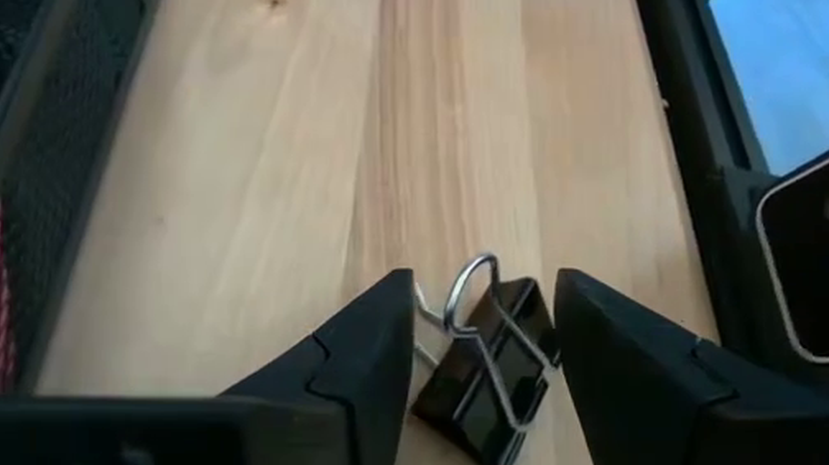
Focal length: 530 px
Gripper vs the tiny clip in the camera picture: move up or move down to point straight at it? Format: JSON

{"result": "down"}

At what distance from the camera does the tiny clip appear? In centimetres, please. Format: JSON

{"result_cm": 10.7}

